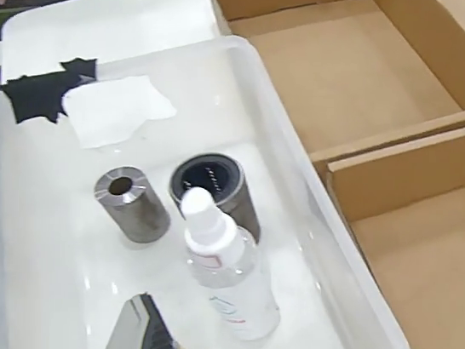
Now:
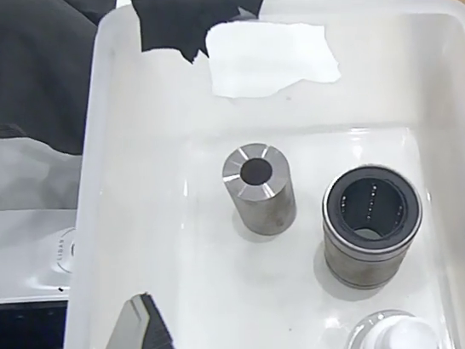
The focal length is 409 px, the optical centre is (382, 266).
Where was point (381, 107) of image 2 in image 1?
[220, 130]
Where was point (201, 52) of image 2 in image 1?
[61, 113]
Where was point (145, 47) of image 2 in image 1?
[18, 120]
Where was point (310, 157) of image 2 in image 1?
hidden
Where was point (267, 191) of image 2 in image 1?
[129, 196]
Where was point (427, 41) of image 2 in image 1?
[229, 69]
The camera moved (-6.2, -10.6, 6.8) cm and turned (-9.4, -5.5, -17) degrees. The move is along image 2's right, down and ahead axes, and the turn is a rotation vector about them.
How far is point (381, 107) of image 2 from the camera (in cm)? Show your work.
In image 1: (220, 130)
Lens distortion: small
Without the rotation = (220, 130) rotated by (9.4, 5.5, 17) degrees = (311, 17)
Shift in y = 17 - 107 = -90 px
Pixels from centre = 17 - 266 = -249 px
Depth = (focal length × move down - pixels from centre × move ahead) / shift = (409 × (-10.6) - (-249) × 6.8) / (-90) = (-4335.4 - (-1693.2)) / (-90) = -2642.2 / (-90) = 29.4 cm
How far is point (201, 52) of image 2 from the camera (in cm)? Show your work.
In image 1: (61, 113)
Lens distortion: too large to triangulate
Depth by eye ≈ 22.8 cm
